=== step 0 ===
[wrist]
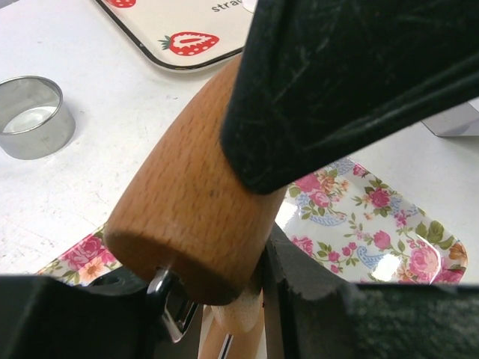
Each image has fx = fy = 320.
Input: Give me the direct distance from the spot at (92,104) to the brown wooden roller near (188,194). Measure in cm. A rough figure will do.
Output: 31 cm
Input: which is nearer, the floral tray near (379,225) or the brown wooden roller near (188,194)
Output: the brown wooden roller
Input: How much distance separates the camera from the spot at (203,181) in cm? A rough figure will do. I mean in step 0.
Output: 7 cm
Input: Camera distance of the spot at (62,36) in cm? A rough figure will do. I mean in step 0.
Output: 39 cm
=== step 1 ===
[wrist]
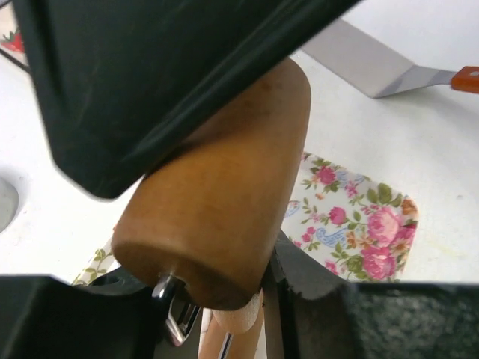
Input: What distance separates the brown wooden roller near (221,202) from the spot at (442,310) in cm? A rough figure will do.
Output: 4 cm
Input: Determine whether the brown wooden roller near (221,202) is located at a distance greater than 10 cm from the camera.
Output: no
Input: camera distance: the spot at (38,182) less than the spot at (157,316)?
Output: no
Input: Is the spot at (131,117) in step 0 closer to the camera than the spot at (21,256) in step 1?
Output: no
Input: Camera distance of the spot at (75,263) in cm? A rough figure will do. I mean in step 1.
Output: 27 cm
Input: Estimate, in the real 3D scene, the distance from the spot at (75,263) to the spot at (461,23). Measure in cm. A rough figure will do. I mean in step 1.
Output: 48 cm
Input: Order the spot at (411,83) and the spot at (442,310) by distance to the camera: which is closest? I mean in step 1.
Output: the spot at (442,310)
